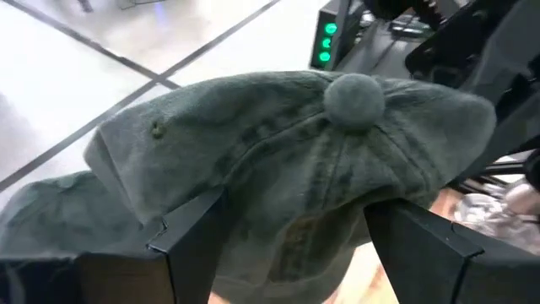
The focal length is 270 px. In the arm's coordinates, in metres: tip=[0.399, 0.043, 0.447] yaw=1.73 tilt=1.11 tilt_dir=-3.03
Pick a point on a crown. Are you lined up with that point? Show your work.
Crown: at (321, 169)
Where the gripper would land if lowered vertically: (297, 201)
Error right in the image ≈ 0.003 m
Error up in the image ≈ -0.004 m
Image right, in the arm's axes = (cos(yaw), sin(yaw)) = (cos(1.73), sin(1.73)) = (-0.159, 0.987)
Image up, in the arm's axes = (-sin(yaw), cos(yaw)) = (-0.987, -0.159)
Move = error right × image right + error up × image up = 0.003 × (-0.159, 0.987) + (-0.004) × (-0.987, -0.159) = (0.003, 0.004) m
Goal = tip + move = (0.399, 0.043) + (0.003, 0.004) = (0.402, 0.047) m
Distance to move = √(0.003² + 0.004²) = 0.005 m
Lined up (within 0.02 m)? 0.005 < 0.02, so yes
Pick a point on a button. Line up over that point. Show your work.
Button: at (354, 95)
Where the gripper would land if lowered vertically: (297, 201)
Error right in the image ≈ 0.012 m
Error up in the image ≈ 0.012 m
Image right, in the arm's axes = (cos(yaw), sin(yaw)) = (cos(1.73), sin(1.73)) = (-0.159, 0.987)
Image up, in the arm's axes = (-sin(yaw), cos(yaw)) = (-0.987, -0.159)
Move = error right × image right + error up × image up = 0.012 × (-0.159, 0.987) + 0.012 × (-0.987, -0.159) = (-0.014, 0.010) m
Goal = tip + move = (0.399, 0.043) + (-0.014, 0.010) = (0.385, 0.053) m
Distance to move = √((-0.014)² + 0.010²) = 0.017 m
Lined up already (within 0.02 m)? 0.017 < 0.02, so yes
